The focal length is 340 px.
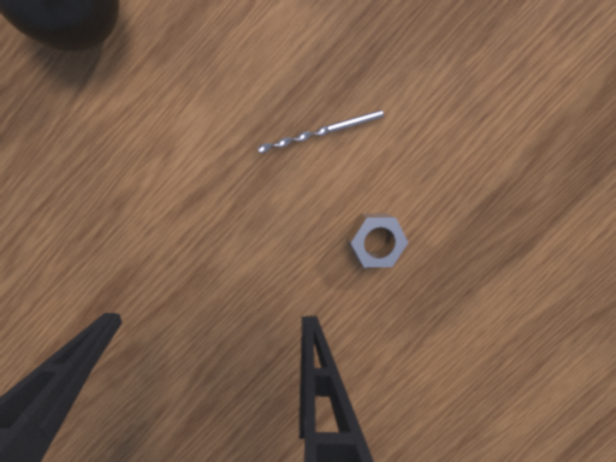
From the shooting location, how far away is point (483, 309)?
0.201 m

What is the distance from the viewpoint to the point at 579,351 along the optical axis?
215 mm

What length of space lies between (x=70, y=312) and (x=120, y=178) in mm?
76

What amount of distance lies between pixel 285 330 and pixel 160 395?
0.080 meters

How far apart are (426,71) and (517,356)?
17.7 centimetres

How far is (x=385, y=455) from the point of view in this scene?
0.217 meters

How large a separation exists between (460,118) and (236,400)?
0.198 m

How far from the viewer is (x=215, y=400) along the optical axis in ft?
0.646

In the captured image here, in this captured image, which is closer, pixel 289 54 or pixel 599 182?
pixel 289 54

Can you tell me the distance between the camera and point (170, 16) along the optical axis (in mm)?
153

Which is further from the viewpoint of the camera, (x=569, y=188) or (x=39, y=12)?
(x=569, y=188)

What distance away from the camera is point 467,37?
16.8cm

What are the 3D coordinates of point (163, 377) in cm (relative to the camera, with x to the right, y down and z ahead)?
(-8.1, 8.2, 19.0)

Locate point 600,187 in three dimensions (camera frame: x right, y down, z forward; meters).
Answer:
(0.165, -0.025, 0.192)

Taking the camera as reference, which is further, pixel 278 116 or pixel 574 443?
pixel 574 443

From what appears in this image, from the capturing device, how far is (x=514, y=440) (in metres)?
0.225

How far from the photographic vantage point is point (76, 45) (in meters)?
0.132
